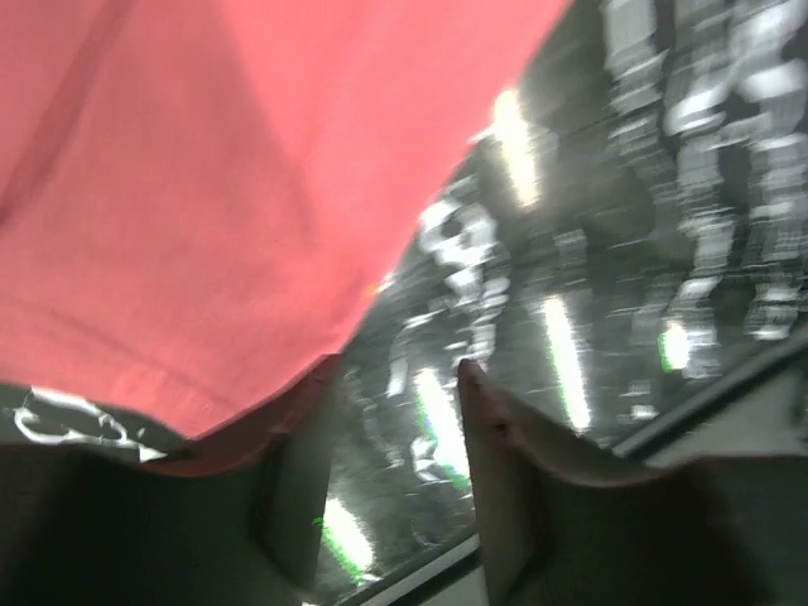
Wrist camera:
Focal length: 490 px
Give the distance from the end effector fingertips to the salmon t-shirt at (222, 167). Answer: I estimate 8.6 centimetres.
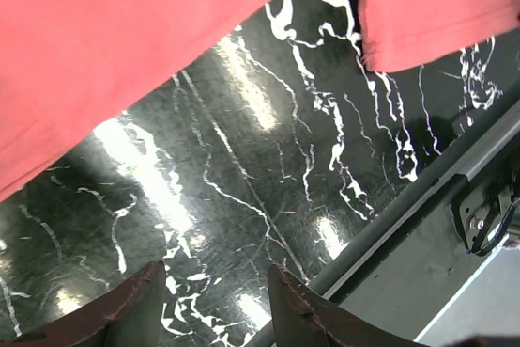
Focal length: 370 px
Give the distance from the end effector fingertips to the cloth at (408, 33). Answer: I estimate 26.1 centimetres.
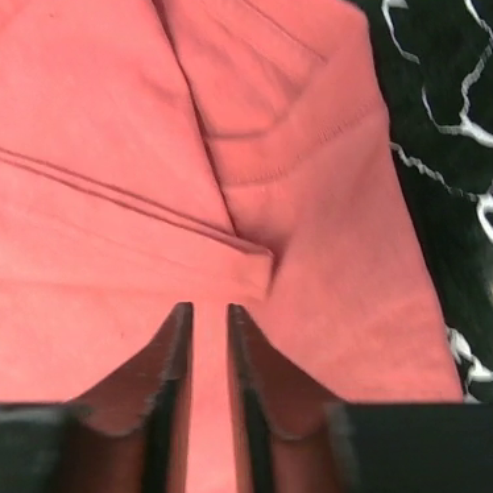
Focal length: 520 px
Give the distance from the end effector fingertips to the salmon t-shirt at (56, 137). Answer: I estimate 12.4 centimetres.
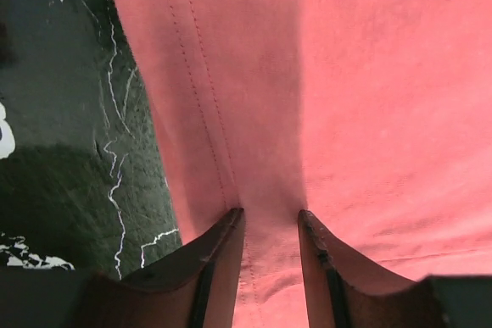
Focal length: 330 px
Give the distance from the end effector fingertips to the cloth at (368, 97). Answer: I estimate 6.6 centimetres.
